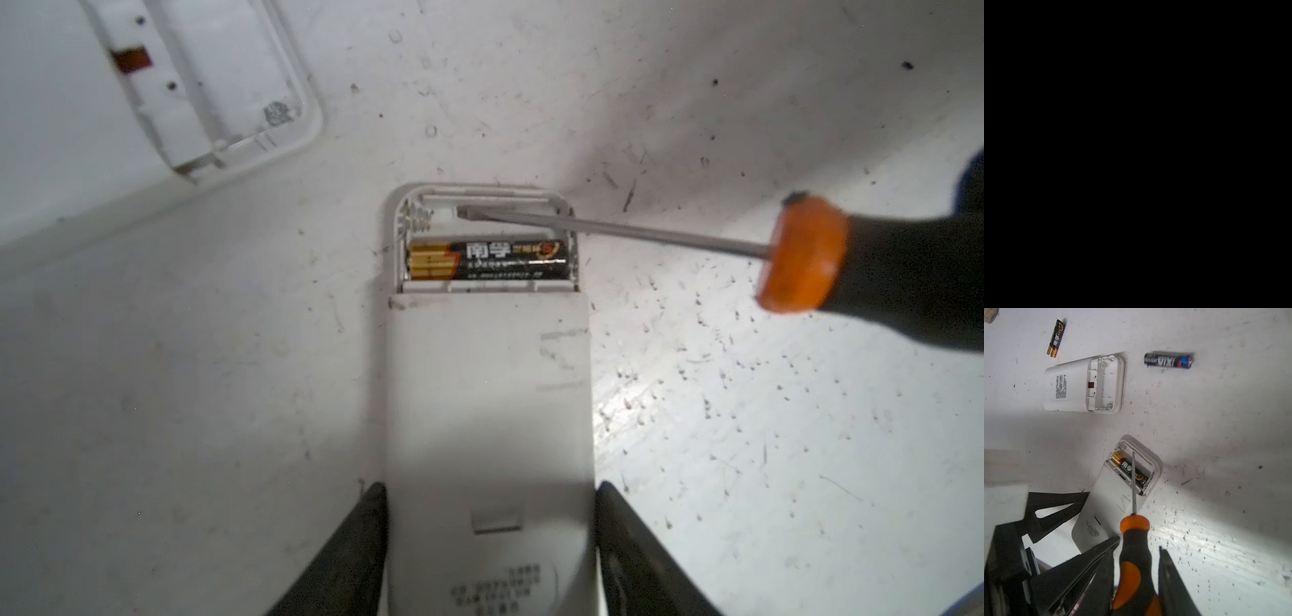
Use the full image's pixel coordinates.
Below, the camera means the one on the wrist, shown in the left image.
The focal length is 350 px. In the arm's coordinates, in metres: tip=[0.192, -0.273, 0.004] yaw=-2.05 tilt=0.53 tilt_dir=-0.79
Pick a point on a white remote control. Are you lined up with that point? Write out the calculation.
White remote control: pixel (489, 399)
Spot straight below the gripper: (485, 500)
Offset right in the picture ≈ -0.001 m
Offset up in the picture ≈ 0.028 m
Picture right, in the arm's axes = (cos(yaw), sin(yaw)) = (cos(-2.05), sin(-2.05)) = (-0.461, -0.887)
Picture up, in the arm's axes = (-sin(yaw), cos(yaw)) = (0.887, -0.461)
Move = offset right × picture right + offset up × picture up = -0.001 × (-0.461, -0.887) + 0.028 × (0.887, -0.461) = (0.025, -0.012) m
Goal = tip + move = (0.192, -0.273) + (0.025, -0.012) = (0.217, -0.285) m
Length of the move = √(0.025² + (-0.012)²) = 0.028 m
Lined up (within 0.02 m)? 0.028 ≥ 0.02, so no
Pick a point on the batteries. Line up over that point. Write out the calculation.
Batteries: pixel (487, 260)
Spot straight below the gripper: (485, 500)
Offset right in the picture ≈ 0.000 m
Offset up in the picture ≈ 0.061 m
Picture right, in the arm's axes = (cos(yaw), sin(yaw)) = (cos(-2.05), sin(-2.05)) = (-0.461, -0.887)
Picture up, in the arm's axes = (-sin(yaw), cos(yaw)) = (0.887, -0.461)
Move = offset right × picture right + offset up × picture up = 0.000 × (-0.461, -0.887) + 0.061 × (0.887, -0.461) = (0.054, -0.028) m
Goal = tip + move = (0.192, -0.273) + (0.054, -0.028) = (0.246, -0.301) m
Length of the move = √(0.054² + (-0.028)²) = 0.061 m
Already lined up (within 0.02 m)? 0.061 ≥ 0.02, so no
